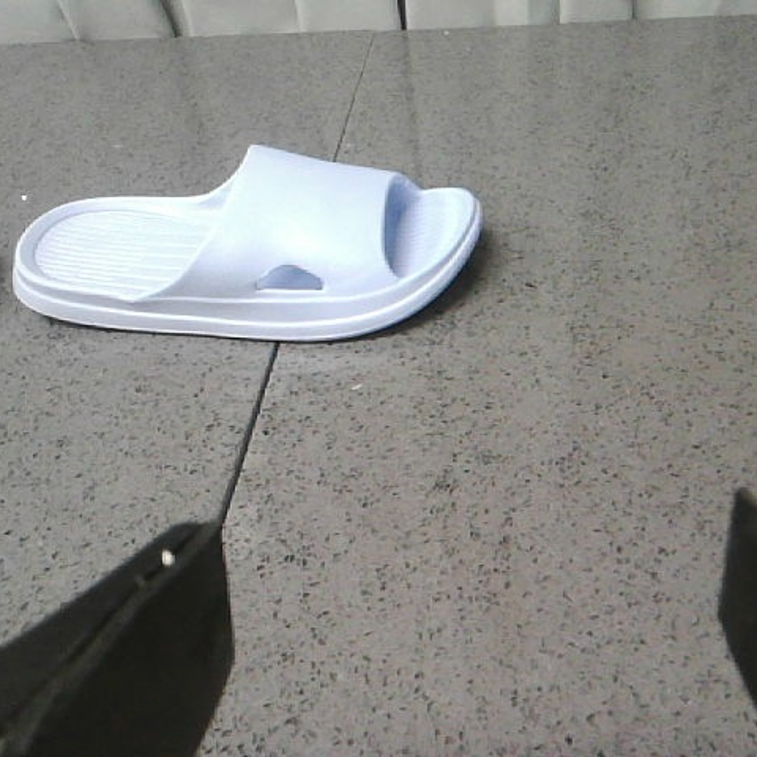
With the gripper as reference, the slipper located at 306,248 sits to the left.
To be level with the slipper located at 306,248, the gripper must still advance 26cm.
